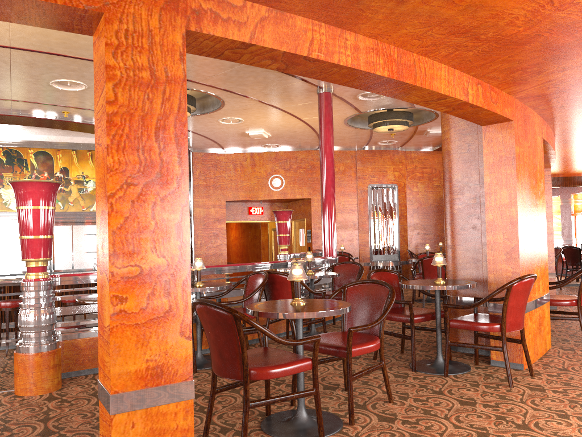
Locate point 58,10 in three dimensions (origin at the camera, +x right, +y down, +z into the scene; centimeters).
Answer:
(-92, -85, 200)

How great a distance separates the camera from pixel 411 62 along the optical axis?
3.10 meters

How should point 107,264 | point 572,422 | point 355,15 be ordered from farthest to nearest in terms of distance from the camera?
point 572,422 > point 355,15 > point 107,264

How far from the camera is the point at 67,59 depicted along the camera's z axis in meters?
5.67

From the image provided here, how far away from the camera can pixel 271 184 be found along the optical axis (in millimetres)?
11664

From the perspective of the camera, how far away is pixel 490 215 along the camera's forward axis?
4.31 meters

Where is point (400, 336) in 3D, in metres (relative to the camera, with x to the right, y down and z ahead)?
(0.94, 0.95, 4.32)

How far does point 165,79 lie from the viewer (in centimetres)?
215

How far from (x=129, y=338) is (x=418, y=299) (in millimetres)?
7543

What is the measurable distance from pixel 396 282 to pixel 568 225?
23.8 ft

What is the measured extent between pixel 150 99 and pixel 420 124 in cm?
805

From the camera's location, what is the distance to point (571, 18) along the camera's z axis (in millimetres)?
2670

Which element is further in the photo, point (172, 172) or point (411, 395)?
point (411, 395)

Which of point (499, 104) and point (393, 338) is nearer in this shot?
point (499, 104)

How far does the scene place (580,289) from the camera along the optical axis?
4938mm

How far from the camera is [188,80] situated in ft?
21.3

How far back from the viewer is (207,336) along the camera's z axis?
2.79 meters

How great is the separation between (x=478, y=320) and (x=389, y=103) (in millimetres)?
4786

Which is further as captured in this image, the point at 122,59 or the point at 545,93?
the point at 545,93

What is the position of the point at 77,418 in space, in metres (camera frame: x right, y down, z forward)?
(-1.39, 1.25, 3.26)

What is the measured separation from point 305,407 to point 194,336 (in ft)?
7.14

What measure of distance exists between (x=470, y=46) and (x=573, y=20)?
1.80 feet

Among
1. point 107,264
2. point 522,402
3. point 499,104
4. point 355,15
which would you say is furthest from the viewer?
point 499,104
